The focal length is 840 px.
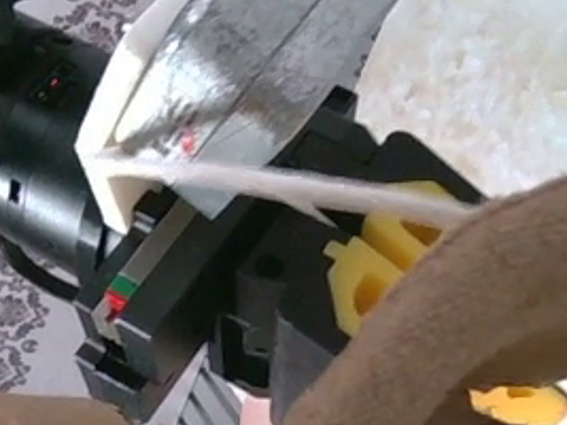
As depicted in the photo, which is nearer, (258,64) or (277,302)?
(258,64)

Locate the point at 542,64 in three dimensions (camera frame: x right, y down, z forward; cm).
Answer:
(15.9, -8.9, 54.8)

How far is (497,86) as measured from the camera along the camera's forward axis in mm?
575

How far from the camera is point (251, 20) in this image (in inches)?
5.04

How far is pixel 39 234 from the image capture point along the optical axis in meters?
0.206

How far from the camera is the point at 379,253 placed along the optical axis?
0.600ft

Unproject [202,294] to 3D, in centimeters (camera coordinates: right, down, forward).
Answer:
(-1.7, 1.7, 17.6)

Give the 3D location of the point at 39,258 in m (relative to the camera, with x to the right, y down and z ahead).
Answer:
(-0.064, 0.012, 0.216)

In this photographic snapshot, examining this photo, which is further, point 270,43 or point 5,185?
point 5,185

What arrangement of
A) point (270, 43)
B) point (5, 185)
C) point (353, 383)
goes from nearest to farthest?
1. point (353, 383)
2. point (270, 43)
3. point (5, 185)

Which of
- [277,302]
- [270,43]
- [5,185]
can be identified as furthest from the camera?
[5,185]

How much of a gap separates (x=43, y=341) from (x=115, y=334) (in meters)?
0.586

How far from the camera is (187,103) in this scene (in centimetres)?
13.9

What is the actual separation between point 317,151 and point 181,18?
0.067 m

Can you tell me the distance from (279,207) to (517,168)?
0.384m

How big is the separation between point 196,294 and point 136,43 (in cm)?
5.8

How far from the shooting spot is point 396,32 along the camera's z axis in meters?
0.686

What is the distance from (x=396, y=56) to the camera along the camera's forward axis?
0.678m

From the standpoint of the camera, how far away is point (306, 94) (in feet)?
0.436

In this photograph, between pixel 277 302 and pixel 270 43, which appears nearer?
pixel 270 43

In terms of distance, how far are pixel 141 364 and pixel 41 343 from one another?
584mm

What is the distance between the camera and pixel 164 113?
14.3cm
